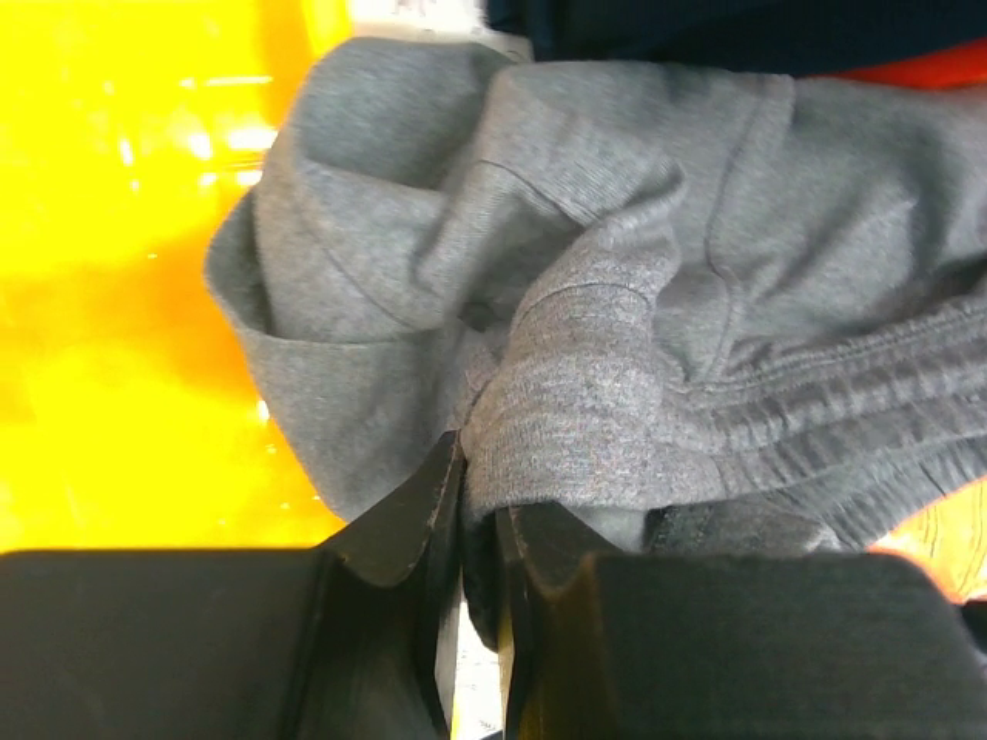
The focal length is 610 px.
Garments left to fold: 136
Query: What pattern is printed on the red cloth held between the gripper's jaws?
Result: The cloth between the jaws is grey, not red, and no printed pattern can be seen on it.
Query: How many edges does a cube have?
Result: Twelve edges
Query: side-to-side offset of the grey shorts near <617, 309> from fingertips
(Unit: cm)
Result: Right by 3.2 centimetres.
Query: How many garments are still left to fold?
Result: There are 136 garments left to fold.
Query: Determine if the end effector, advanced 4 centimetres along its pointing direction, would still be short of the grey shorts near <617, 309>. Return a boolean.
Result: False
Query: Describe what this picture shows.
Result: A dark two-jawed gripper is pinching a crumpled grey piece of clothing, with a shiny yellow surface on the left and dark and red material at the top right.
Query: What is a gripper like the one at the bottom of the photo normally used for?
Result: It is used for grasping, holding and moving objects.
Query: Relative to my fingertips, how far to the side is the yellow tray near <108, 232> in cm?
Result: Left by 13.1 centimetres.
